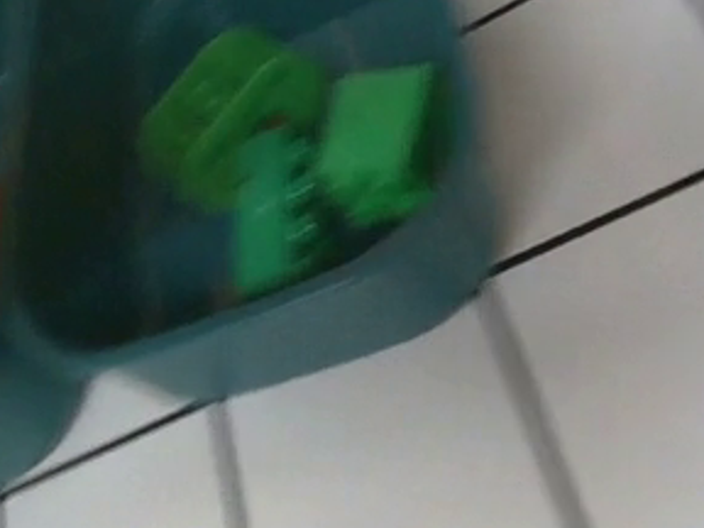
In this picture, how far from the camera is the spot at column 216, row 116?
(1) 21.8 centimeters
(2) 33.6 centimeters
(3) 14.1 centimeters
(2)
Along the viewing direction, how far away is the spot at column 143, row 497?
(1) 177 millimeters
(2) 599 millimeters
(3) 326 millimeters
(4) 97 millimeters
(3)
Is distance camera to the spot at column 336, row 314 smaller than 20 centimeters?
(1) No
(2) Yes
(1)
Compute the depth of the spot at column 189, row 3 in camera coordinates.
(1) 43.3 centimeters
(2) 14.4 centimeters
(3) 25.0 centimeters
(1)
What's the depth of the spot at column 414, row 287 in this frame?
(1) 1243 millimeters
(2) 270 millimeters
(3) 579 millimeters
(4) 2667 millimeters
(2)
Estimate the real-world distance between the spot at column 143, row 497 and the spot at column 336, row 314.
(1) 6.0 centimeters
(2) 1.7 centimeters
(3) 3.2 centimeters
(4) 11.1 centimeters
(4)
